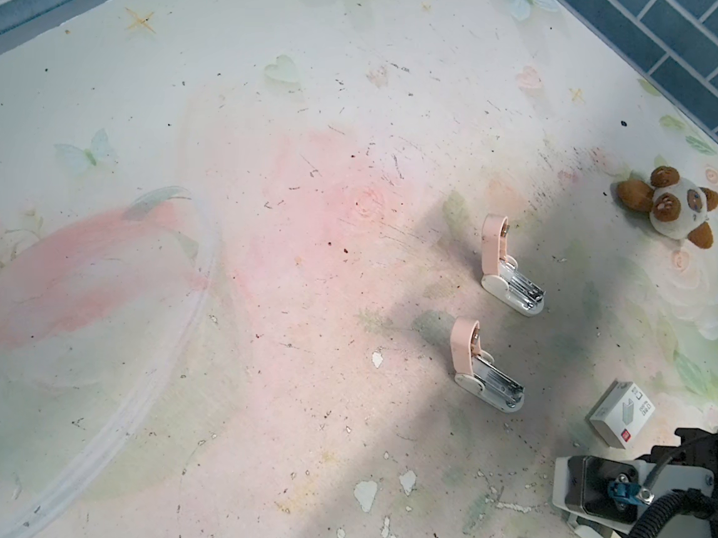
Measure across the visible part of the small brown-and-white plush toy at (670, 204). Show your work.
Physical span: about 6.3 cm
Edge pixels: (656, 229), (685, 179)
Span in the image = sqrt((685 - 656)^2 + (229 - 179)^2) = 58 px
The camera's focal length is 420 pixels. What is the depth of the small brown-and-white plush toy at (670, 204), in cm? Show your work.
Distance from the camera = focal length * physical span / span in the image = 420 * 6.3 / 58 = 45.6 cm
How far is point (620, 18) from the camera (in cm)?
60.4
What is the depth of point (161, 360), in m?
0.316
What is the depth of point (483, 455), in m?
0.355
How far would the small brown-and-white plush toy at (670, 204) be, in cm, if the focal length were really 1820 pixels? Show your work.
Distance from the camera = focal length * physical span / span in the image = 1820 * 6.3 / 58 = 197.7 cm
